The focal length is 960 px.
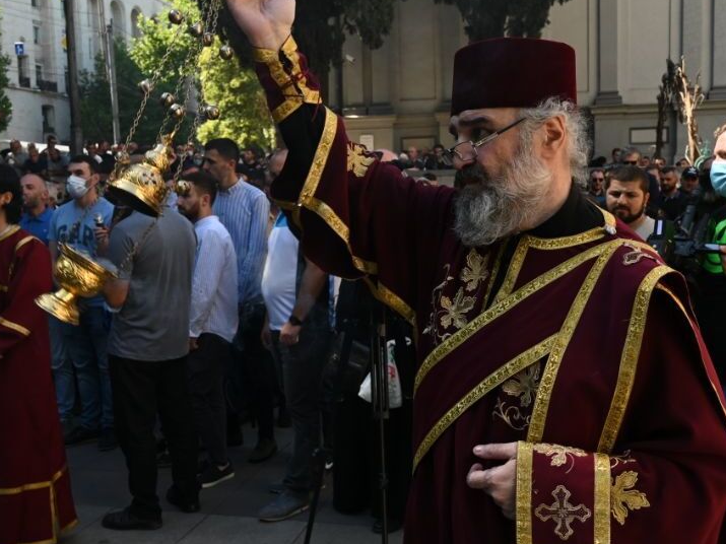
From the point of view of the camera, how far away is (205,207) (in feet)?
21.7

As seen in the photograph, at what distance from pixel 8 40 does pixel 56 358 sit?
5175 centimetres

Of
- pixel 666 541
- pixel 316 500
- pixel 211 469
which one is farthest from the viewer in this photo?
pixel 211 469

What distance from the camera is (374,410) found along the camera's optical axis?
4.05 meters

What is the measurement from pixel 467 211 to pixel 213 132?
111ft

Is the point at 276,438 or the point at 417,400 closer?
the point at 417,400

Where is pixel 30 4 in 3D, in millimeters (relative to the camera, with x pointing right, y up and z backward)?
(-19726, 15884, -57435)

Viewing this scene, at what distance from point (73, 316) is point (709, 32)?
2937cm

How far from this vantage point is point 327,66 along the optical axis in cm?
2473

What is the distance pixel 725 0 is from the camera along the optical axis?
2869cm

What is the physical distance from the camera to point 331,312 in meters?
6.00

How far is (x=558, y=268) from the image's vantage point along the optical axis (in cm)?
213

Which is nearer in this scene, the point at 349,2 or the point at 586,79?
the point at 349,2

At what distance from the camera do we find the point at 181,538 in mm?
5436

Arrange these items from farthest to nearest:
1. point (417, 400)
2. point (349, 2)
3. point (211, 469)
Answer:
point (349, 2) → point (211, 469) → point (417, 400)

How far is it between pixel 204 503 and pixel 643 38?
2664cm

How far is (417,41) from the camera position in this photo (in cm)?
3057

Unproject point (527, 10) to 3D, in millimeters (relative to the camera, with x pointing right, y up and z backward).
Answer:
(4422, 7015, -25797)

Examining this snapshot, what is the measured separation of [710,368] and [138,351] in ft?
13.4

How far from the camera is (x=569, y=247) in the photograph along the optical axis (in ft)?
7.08

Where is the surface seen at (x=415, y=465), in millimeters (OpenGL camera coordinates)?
(126, -461, -2261)

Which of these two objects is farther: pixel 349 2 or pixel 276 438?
pixel 349 2

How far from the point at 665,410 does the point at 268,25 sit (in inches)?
49.0
